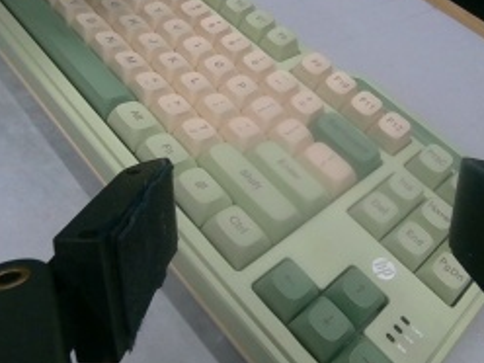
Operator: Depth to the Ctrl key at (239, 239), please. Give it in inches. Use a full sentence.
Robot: The estimated depth of the Ctrl key at (239, 239) from the camera is 6.3 in.
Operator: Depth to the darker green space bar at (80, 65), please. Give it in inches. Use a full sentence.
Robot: The estimated depth of the darker green space bar at (80, 65) from the camera is 8.0 in.
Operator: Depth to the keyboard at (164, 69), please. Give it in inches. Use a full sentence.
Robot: The estimated depth of the keyboard at (164, 69) from the camera is 8.5 in.
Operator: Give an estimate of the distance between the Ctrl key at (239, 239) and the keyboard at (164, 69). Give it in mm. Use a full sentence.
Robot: distance from the Ctrl key at (239, 239) to the keyboard at (164, 69) is roughly 104 mm
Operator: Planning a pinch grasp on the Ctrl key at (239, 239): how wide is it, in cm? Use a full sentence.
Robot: To fit around the Ctrl key at (239, 239), the fingers should spread 2.3 cm.
